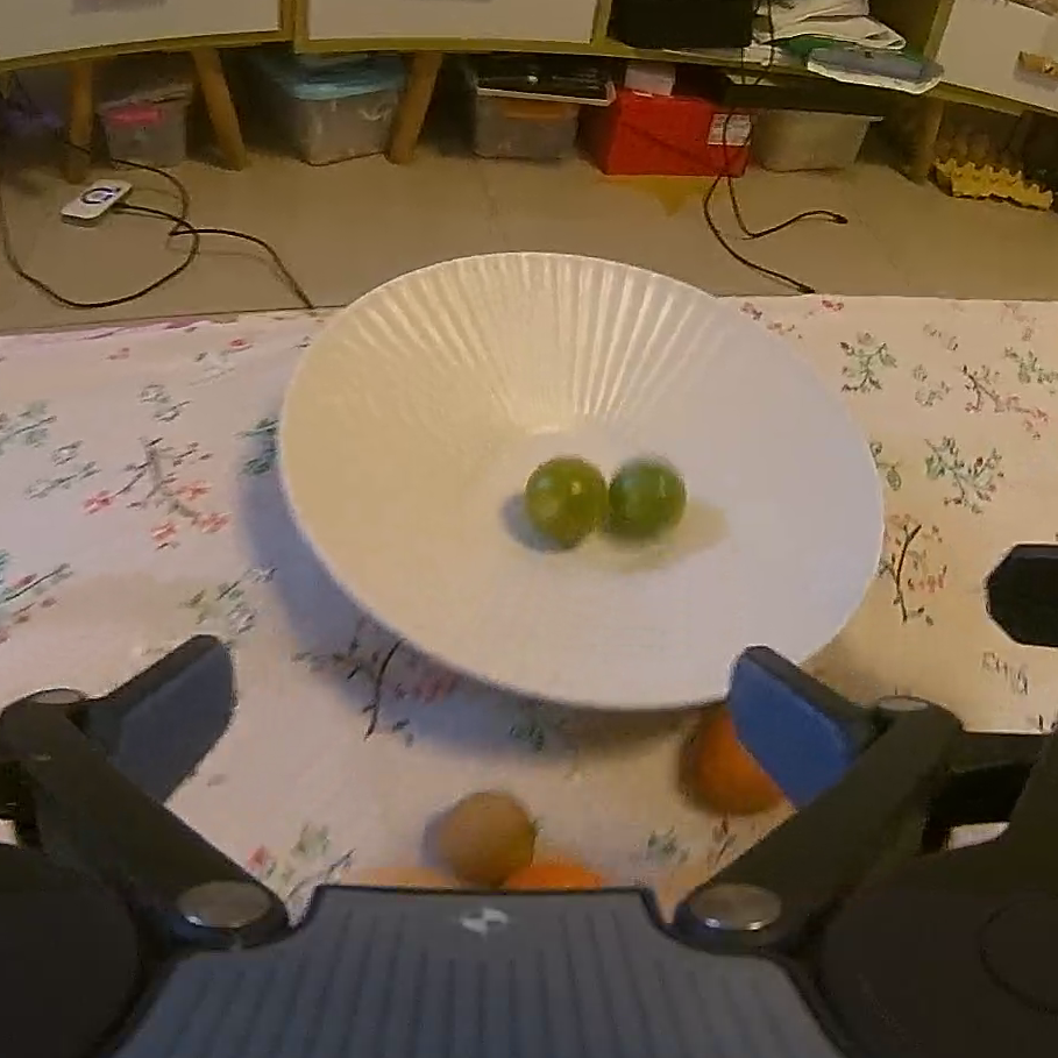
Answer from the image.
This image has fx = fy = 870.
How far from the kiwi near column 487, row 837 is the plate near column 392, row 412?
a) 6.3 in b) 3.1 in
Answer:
a
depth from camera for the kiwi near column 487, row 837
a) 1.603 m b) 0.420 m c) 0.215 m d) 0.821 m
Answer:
c
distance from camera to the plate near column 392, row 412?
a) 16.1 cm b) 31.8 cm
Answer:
b
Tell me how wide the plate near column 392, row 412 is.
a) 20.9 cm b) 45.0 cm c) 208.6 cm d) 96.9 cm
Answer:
a
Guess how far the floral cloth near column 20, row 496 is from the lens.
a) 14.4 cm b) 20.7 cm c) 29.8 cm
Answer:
c
